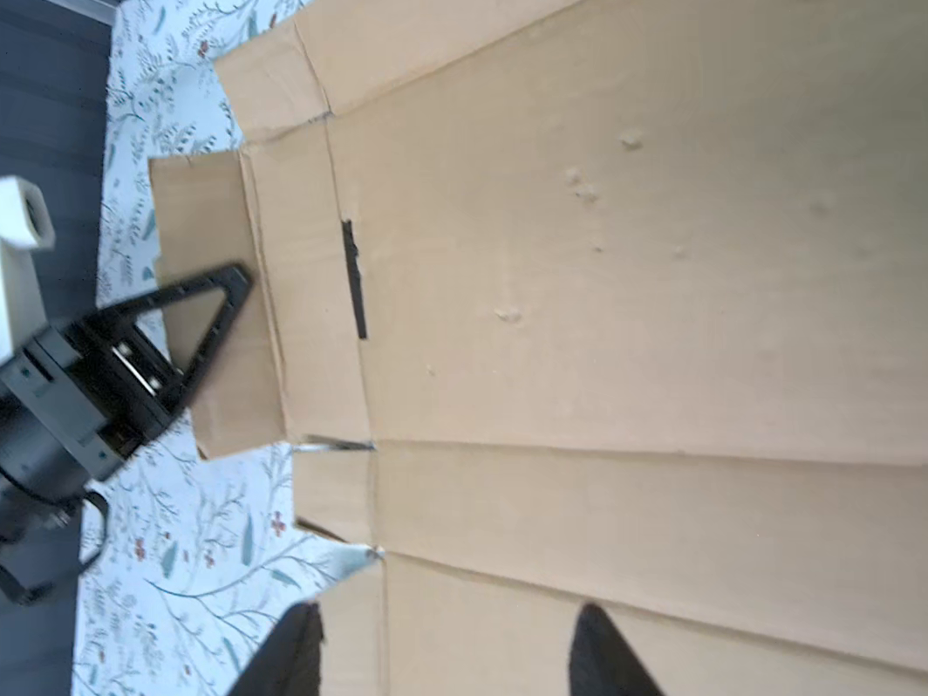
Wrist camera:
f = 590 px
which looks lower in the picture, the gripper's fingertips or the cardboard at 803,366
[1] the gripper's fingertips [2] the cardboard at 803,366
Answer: [1]
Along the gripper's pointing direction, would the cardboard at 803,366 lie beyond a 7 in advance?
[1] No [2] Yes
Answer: [1]
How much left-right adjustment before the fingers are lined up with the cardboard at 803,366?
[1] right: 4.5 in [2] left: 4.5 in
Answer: [1]
